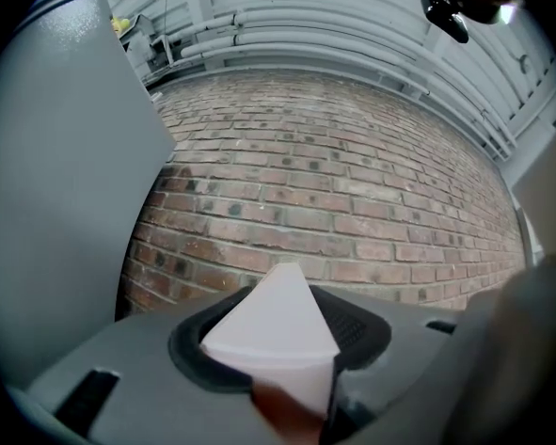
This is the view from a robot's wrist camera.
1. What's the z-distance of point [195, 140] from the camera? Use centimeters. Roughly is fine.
Its depth is about 46 cm.
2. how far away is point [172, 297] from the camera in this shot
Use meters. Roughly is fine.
Looks like 0.28 m.
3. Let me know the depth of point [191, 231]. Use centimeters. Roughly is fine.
34 cm.
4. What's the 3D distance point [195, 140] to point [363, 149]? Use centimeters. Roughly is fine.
approx 63 cm
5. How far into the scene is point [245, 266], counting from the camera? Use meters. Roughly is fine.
Around 0.31 m.
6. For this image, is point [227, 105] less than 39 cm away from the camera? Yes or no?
no
